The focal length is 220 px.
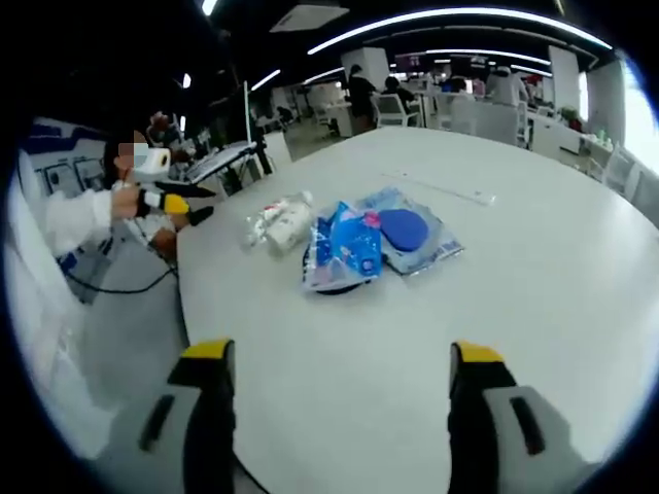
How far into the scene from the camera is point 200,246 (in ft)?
1.615

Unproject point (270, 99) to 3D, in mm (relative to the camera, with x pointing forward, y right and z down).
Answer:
(4329, -1759, -3839)

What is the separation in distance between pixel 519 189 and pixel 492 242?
0.250 metres

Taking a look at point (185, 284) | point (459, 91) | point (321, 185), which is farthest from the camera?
point (459, 91)

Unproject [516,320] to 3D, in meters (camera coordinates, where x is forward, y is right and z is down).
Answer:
(0.185, 0.214, 0.086)

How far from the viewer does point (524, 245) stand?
0.260 meters

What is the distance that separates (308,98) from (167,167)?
5.699 meters

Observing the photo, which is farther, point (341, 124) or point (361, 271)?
point (341, 124)

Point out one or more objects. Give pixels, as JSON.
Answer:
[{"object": "blue-and-white packet", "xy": [344, 248]}]

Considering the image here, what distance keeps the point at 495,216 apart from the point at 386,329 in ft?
0.990

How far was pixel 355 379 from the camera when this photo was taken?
0.642 ft

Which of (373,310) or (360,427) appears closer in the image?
(360,427)

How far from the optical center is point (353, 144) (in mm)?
850

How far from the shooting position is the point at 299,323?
0.867ft

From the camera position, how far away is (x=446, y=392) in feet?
0.522

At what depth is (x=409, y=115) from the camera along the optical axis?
2.328m

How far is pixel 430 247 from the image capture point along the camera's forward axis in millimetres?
294

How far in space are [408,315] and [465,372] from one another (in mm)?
171
